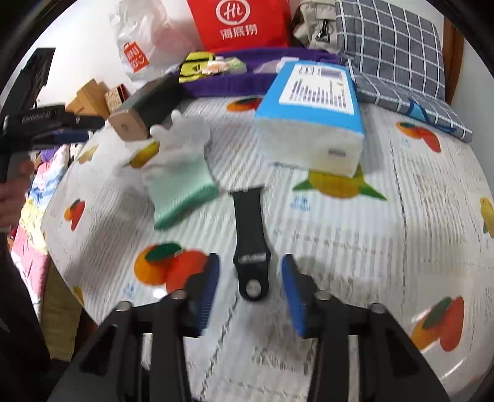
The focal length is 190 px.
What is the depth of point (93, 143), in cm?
33.5
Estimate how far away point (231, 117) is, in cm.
24.0
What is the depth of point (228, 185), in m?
0.18
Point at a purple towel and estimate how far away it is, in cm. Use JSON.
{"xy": [249, 84], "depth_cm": 24.8}
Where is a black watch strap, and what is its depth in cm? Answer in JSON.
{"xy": [253, 256], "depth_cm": 13.6}
